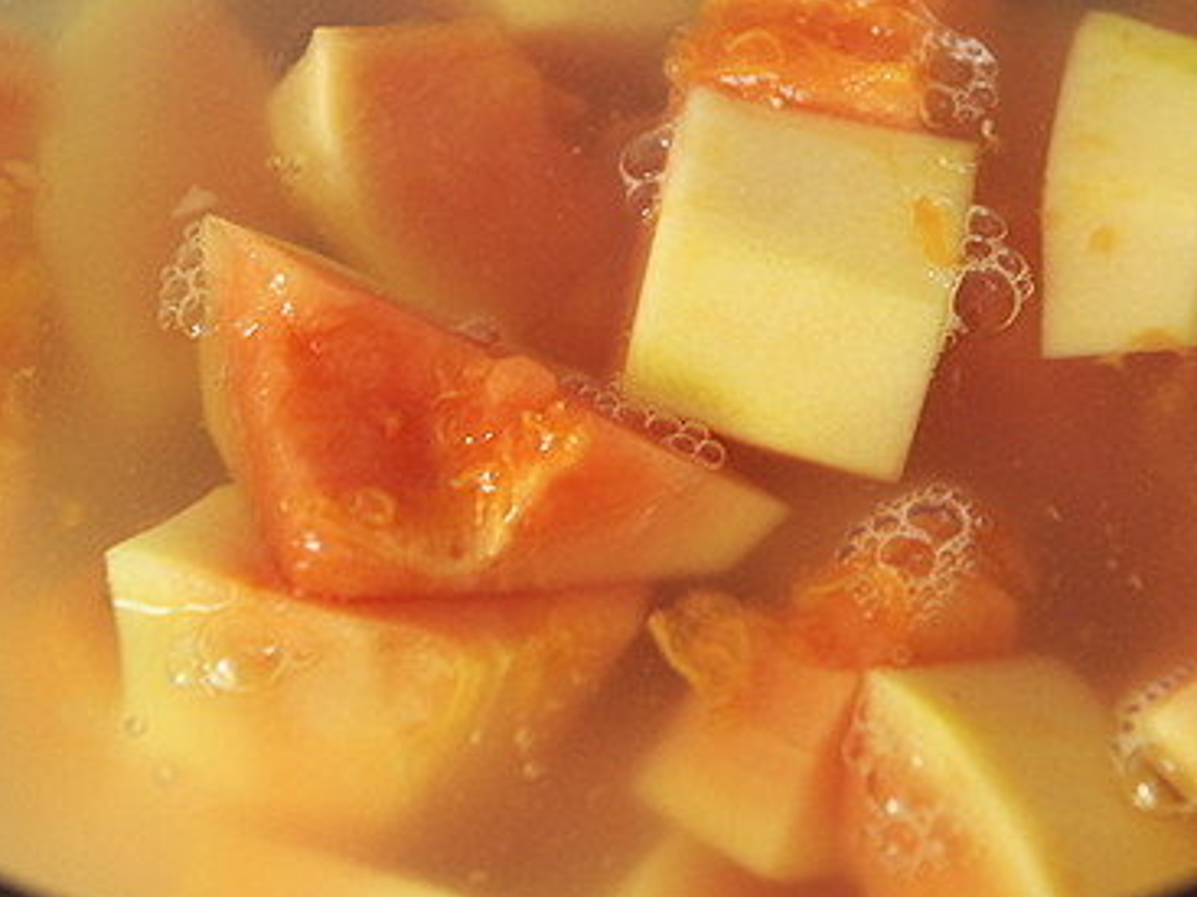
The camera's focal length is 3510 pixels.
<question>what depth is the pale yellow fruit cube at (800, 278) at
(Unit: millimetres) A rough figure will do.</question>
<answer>313 millimetres.</answer>
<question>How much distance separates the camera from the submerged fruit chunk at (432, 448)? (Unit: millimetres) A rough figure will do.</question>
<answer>308 millimetres.</answer>
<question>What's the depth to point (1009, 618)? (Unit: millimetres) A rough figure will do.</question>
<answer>309 millimetres.</answer>
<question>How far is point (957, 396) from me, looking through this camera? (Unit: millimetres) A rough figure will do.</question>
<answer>322 millimetres.</answer>
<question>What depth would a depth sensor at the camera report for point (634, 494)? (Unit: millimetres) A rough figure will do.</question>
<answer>308 millimetres.</answer>
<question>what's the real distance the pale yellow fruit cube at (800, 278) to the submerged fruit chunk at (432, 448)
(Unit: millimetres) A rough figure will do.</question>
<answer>36 millimetres.</answer>
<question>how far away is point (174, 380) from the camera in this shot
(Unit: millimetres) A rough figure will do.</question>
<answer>323 millimetres.</answer>
